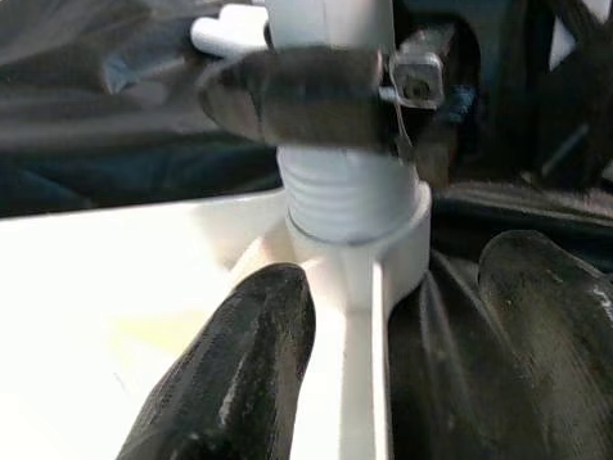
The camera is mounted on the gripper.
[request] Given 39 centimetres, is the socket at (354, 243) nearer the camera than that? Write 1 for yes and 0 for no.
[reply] 1
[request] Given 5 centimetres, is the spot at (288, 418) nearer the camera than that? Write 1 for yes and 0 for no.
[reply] 0
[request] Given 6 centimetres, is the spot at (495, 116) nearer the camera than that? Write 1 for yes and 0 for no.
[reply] 0
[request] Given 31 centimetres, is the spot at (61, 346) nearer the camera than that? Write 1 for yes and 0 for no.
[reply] 1
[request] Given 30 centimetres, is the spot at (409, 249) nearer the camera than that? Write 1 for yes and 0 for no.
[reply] 1
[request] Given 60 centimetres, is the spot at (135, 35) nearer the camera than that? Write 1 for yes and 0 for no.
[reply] 1
